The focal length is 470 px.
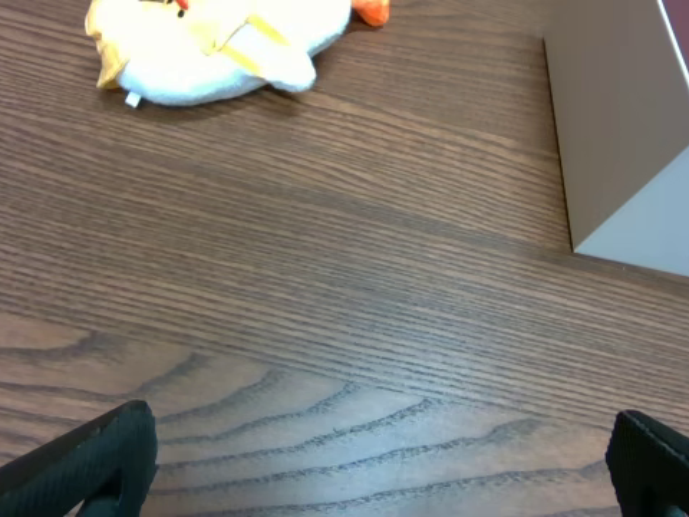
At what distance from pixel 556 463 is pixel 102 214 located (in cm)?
21.5

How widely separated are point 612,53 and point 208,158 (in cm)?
21.4

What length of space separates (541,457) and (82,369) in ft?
0.583

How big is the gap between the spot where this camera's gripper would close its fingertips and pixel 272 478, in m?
0.088

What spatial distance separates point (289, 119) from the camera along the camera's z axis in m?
0.252

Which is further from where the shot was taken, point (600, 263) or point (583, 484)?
point (600, 263)

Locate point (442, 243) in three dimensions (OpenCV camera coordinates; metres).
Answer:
(0.049, -0.007, 0.226)

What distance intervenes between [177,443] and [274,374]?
1.59 inches

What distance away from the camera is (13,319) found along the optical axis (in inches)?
7.10

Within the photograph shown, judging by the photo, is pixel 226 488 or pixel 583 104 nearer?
pixel 226 488

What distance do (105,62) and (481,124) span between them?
199 millimetres

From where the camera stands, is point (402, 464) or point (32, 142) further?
point (32, 142)

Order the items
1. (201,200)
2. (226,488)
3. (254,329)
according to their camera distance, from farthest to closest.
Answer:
1. (201,200)
2. (254,329)
3. (226,488)

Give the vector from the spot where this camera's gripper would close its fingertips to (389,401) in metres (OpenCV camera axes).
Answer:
(0.011, 0.023, 0.089)

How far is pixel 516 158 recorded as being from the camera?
0.865 feet

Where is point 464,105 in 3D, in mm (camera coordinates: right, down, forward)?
(74, -94, 280)

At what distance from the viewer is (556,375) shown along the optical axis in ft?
0.654

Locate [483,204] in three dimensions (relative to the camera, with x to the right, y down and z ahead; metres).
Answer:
(0.074, -0.029, 0.243)

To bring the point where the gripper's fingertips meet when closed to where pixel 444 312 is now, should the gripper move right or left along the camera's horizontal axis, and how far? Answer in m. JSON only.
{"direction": "right", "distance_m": 0.038}

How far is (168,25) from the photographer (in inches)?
8.67

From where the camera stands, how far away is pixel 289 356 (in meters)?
0.187

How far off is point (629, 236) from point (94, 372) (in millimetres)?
237

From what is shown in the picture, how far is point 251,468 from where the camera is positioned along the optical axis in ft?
0.544

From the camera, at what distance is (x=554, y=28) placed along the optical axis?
30.8 centimetres

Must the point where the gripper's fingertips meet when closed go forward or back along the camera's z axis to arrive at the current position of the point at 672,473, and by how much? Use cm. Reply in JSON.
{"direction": "back", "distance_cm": 2.4}

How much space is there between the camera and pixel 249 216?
21.8cm

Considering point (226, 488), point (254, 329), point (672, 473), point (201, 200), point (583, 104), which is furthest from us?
point (583, 104)
